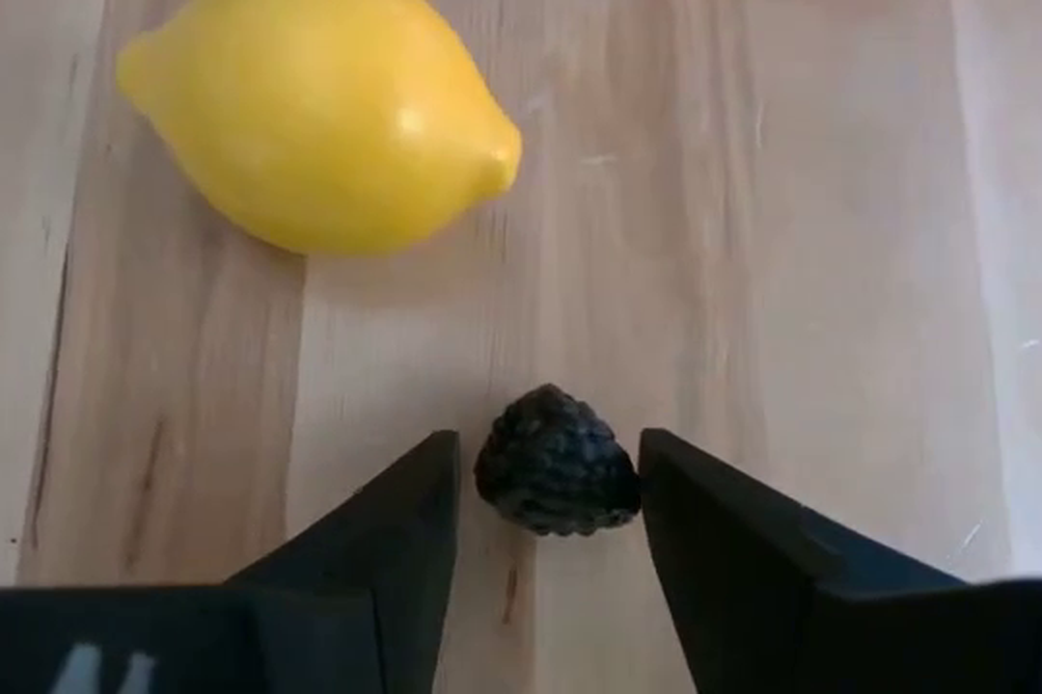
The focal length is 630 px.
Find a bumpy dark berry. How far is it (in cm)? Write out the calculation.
Pixel: (556, 463)
Endpoints: (498, 415), (610, 527)
Span in pixels = sqrt((610 - 498)^2 + (527 - 415)^2) = 158 px
Real span ≈ 2.6 cm
Depth = focal length * real span / span in pixels = 630 * 2.6 / 158 = 10.4 cm
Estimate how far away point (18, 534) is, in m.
0.10
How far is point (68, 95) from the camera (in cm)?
12.0
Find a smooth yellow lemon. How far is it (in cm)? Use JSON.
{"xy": [317, 118], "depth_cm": 8.5}
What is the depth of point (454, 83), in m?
0.09
